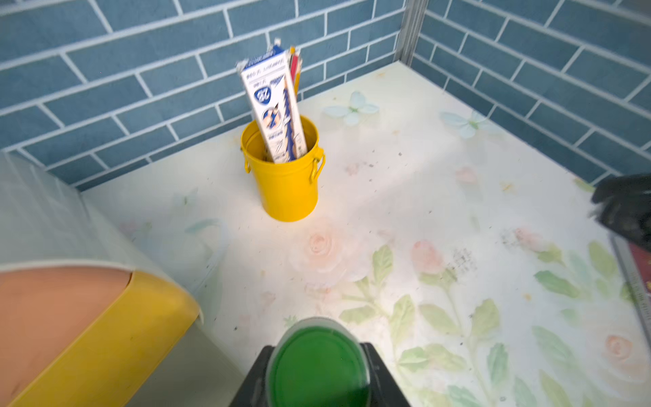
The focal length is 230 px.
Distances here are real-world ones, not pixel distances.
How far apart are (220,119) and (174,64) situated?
11.2 centimetres

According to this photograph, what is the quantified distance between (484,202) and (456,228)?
7.4 cm

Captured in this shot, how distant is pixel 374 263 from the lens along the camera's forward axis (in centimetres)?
31.9

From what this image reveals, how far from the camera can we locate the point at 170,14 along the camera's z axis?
1.045ft

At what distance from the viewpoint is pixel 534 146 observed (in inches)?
18.54

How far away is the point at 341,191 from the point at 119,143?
389 mm

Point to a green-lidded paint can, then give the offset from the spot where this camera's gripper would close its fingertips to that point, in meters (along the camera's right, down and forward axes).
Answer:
(317, 355), offset (0.000, -0.009, -0.022)

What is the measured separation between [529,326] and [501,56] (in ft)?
1.57

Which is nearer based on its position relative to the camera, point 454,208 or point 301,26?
point 454,208

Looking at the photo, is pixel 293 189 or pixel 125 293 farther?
pixel 293 189

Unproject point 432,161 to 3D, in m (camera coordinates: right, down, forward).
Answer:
(0.207, -0.094, 0.410)

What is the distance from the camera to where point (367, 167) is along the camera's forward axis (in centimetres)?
40.5

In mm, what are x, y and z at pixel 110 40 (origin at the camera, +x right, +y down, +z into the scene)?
(-275, -222, 303)

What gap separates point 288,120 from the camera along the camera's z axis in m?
0.26

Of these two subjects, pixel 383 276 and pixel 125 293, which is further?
pixel 383 276

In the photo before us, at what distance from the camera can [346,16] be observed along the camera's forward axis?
0.46 meters

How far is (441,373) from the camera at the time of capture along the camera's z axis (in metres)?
0.26

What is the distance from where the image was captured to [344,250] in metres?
0.33
